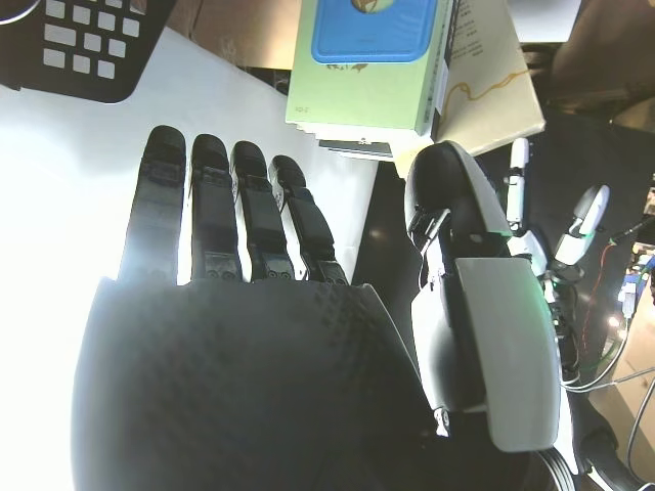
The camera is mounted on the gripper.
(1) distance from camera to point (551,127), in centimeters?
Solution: 115.9 cm.
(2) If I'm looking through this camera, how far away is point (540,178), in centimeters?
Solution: 116.5 cm.
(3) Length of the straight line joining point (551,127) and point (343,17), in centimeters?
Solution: 107.5 cm.
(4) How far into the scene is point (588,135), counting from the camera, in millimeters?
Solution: 1141 mm.
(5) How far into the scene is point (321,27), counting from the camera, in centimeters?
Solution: 40.6 cm.
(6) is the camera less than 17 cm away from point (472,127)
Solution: No.
